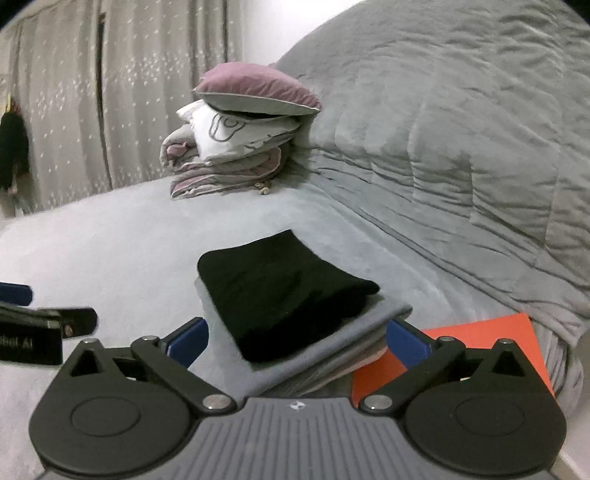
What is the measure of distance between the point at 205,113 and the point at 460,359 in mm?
1156

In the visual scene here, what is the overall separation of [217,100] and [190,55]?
1.997 m

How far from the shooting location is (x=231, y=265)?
1.098ft

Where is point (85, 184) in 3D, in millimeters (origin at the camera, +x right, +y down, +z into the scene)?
(-2087, -717, 2047)

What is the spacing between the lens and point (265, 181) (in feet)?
3.452

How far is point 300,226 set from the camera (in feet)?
2.069

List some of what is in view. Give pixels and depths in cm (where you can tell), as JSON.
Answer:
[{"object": "orange book", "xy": [479, 343]}, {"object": "folded blanket", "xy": [239, 136], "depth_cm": 91.1}, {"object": "folded black garment", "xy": [280, 288], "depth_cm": 27.6}]

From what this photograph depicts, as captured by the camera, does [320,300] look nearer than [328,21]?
Yes

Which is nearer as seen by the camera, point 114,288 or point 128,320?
point 128,320

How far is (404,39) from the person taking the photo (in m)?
0.462

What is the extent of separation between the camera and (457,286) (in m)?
0.368

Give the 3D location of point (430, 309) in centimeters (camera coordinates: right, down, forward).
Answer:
(18.6, 7.4, 34.7)

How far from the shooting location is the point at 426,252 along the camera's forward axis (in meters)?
0.441

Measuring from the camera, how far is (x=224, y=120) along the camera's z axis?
36.14 inches

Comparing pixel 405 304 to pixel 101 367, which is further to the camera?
pixel 405 304

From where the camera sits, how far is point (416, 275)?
0.419 m

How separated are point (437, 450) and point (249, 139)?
1.013m

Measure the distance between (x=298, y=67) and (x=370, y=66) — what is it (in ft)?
1.947
